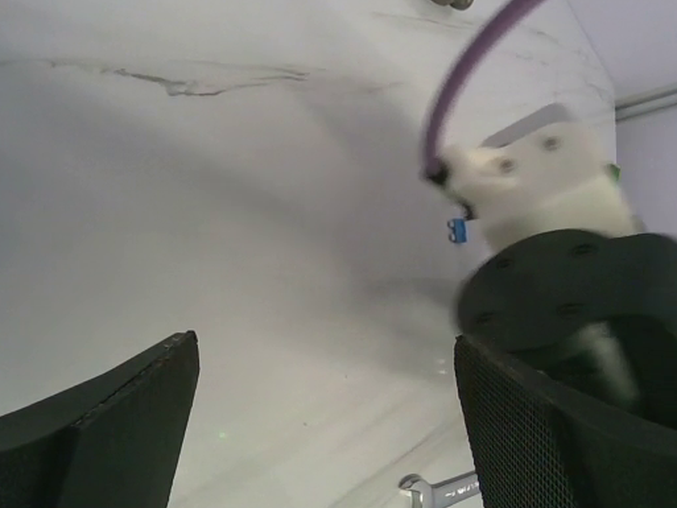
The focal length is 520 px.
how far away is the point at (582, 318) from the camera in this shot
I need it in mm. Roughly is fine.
149 mm.
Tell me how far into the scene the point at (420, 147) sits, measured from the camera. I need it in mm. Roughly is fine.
382 mm.
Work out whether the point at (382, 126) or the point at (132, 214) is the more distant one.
The point at (382, 126).
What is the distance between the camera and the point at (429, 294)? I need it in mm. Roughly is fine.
367 mm.
